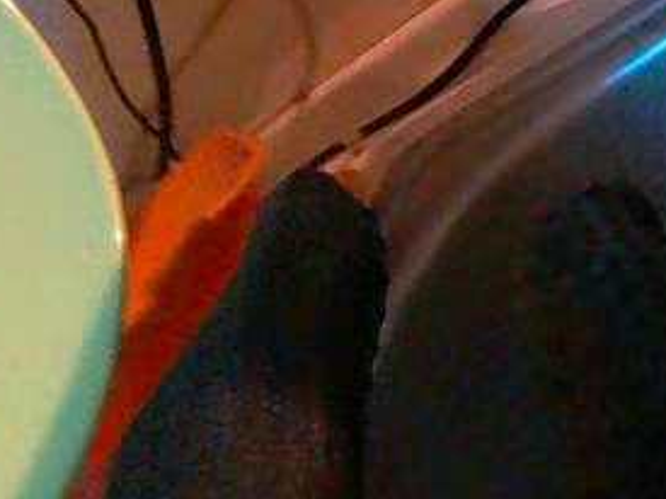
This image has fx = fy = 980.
i need the depth for the spot at pixel [374, 178]
Report lengths in cm.
43.9

which is deeper the spot at pixel [640, 81] or the spot at pixel [158, 61]
spot at pixel [158, 61]

is the spot at pixel [250, 466] further away than 3 cm from cam
Return a boolean.
True

Is the spot at pixel [71, 170] more than 30 cm from where the picture was taken? Return a boolean.
False

camera to the spot at pixel [294, 400] distance pls
Report lengths in cm.
6.9

How distant is the spot at pixel [640, 85] from the spot at pixel [374, 178]? Report lengths in cm.
13.3

distance camera the spot at pixel [640, 85]
Report lengths in cm.
35.2

